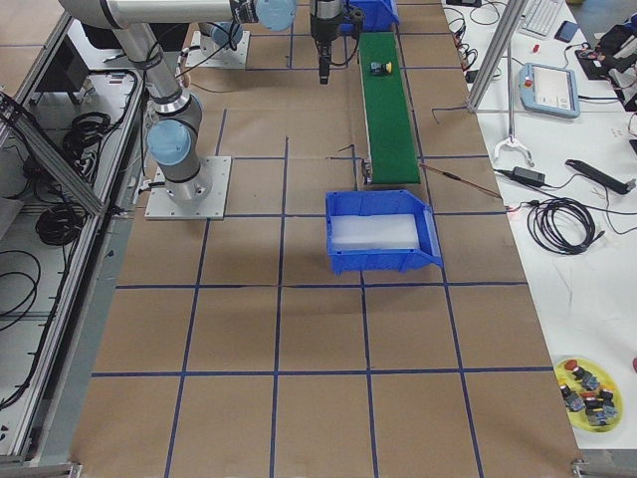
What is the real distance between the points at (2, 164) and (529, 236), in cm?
272.7
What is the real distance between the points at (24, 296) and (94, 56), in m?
2.013
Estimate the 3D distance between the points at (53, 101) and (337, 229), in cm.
237.7
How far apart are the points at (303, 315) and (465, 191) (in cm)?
67.5
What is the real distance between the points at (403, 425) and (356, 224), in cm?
54.6
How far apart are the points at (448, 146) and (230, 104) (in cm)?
84.5
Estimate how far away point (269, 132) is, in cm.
136.0
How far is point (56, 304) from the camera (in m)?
1.722
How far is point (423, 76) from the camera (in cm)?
151.1
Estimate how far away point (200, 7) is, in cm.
70.0
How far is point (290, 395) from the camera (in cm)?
92.0
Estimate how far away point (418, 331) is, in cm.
99.7
